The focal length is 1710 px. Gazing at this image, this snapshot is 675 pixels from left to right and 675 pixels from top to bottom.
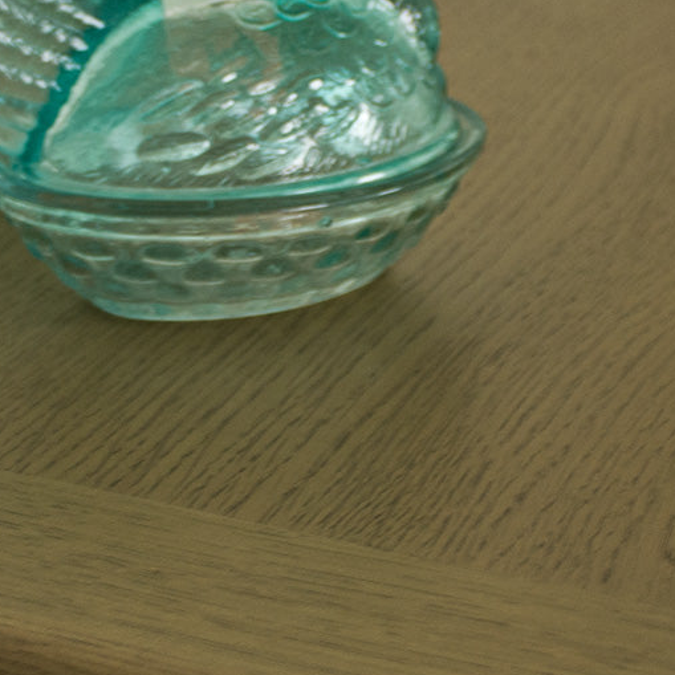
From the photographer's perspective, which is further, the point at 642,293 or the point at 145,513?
the point at 642,293

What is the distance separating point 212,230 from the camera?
417 millimetres

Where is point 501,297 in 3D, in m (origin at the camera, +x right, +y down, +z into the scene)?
(0.05, -0.01, 0.48)

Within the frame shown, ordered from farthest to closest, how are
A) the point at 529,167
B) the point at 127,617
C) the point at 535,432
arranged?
the point at 529,167 > the point at 535,432 > the point at 127,617

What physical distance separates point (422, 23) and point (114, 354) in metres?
0.12

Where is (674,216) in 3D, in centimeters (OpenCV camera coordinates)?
(10, -4, 53)

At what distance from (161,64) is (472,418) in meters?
0.12

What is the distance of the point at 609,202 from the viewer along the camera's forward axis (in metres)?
0.54

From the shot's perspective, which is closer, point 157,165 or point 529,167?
point 157,165

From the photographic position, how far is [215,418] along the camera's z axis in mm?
417

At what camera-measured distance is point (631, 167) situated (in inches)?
22.2

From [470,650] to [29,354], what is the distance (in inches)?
6.6

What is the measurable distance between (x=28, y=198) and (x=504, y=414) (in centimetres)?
13

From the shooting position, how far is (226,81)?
1.37 feet

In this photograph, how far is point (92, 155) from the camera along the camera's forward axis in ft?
1.38

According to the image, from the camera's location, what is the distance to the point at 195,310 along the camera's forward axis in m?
0.45

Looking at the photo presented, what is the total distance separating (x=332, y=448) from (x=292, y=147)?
0.25 ft

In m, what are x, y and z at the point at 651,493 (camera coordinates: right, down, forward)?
(0.07, 0.04, 0.38)

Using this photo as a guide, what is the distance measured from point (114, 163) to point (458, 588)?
14 centimetres

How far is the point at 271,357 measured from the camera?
17.5 inches

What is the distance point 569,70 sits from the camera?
0.65m

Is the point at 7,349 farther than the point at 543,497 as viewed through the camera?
Yes

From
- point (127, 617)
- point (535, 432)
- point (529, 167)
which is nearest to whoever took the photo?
point (127, 617)
